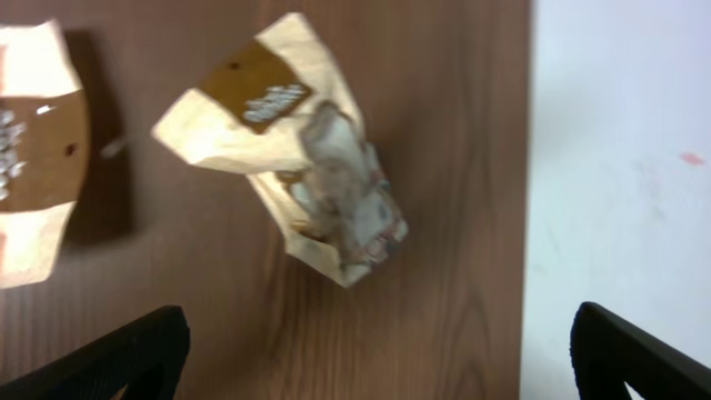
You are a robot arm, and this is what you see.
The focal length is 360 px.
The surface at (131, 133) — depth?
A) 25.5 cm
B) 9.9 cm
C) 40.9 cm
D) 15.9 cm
A

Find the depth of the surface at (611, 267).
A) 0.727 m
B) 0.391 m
B

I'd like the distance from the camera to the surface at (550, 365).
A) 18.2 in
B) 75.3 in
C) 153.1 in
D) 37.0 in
A

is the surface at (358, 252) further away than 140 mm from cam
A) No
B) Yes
B

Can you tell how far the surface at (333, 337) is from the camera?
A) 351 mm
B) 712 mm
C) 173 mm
A

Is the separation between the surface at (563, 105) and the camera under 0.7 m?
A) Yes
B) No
A

